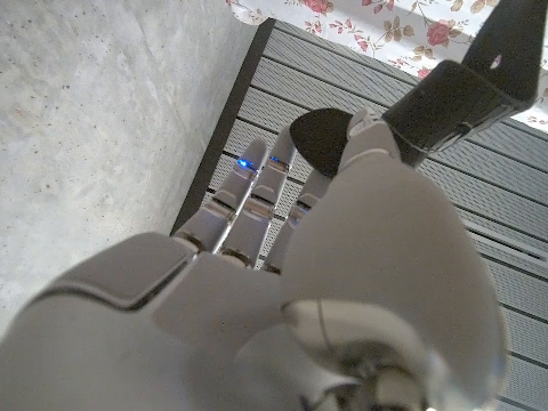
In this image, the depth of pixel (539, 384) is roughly one hundred twenty centimetres.
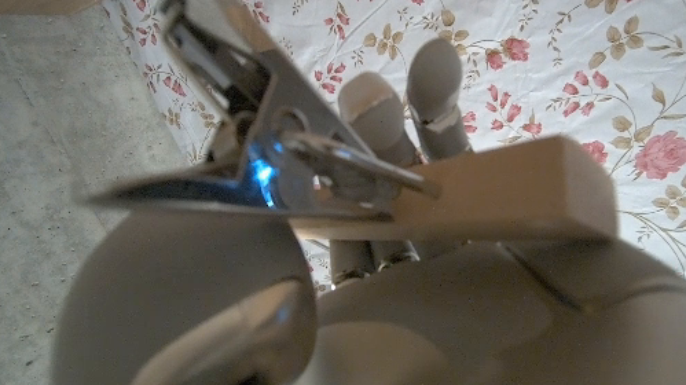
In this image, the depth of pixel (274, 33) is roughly sixty centimetres.
